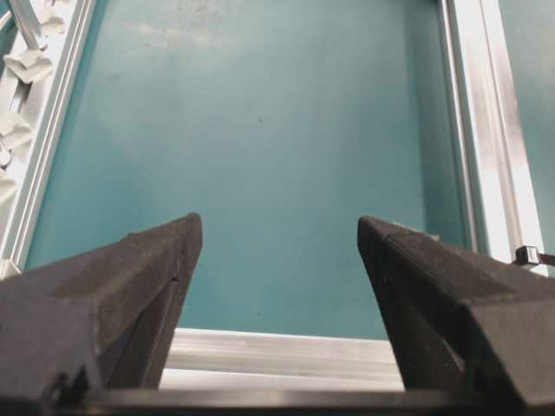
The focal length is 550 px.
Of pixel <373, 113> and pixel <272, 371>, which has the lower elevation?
pixel <373, 113>
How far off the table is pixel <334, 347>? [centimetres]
2.7
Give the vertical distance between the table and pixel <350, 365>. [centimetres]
2.6
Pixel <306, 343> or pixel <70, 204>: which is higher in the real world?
pixel <306, 343>
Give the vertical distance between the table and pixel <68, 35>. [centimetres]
2.9
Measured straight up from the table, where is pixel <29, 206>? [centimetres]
1.7
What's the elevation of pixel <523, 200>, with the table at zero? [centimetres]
2.3
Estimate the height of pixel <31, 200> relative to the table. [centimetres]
1.7
